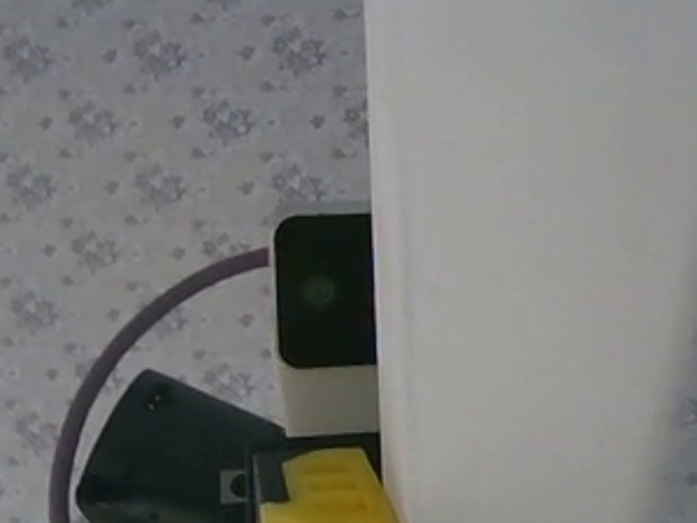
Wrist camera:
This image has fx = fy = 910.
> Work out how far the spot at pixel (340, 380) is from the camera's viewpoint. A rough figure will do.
0.24 m
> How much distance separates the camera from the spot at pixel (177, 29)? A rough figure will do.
0.82 m
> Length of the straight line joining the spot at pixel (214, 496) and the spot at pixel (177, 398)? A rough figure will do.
0.04 m
